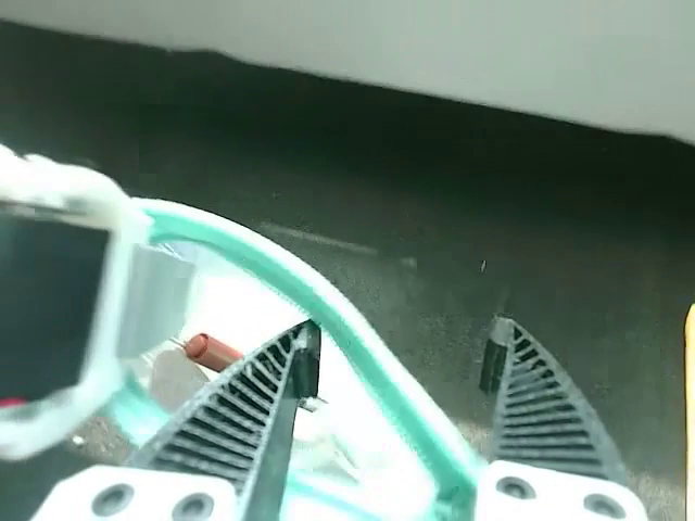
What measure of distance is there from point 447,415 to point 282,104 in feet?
0.97

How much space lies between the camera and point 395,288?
35.1 cm

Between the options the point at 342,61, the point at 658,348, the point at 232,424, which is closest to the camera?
the point at 232,424

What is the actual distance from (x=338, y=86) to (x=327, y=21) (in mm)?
72

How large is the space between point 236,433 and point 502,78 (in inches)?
14.40

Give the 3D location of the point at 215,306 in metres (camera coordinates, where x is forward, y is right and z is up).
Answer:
(0.351, -0.090, -0.038)

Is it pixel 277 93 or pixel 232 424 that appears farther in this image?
pixel 277 93

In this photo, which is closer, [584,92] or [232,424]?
[232,424]

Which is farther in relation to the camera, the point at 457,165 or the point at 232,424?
the point at 457,165

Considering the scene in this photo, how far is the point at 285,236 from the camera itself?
37.8 cm

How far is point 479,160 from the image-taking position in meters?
0.40

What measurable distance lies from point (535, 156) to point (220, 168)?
25.7cm

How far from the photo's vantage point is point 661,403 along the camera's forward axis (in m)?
0.30

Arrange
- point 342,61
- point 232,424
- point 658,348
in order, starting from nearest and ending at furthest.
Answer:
1. point 232,424
2. point 658,348
3. point 342,61

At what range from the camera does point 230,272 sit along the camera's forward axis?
36.2 centimetres

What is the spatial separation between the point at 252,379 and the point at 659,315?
0.32 metres

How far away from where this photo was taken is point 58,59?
1.621 ft

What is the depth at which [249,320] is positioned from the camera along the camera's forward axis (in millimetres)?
343

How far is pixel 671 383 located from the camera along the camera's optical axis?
0.31 m

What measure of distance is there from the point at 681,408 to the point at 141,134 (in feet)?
1.49

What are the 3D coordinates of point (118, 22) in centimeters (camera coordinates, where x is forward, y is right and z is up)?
(44.8, -20.2, 21.0)

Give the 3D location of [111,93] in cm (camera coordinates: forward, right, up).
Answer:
(46.5, -21.7, 15.0)

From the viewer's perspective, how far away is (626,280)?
13.43 inches
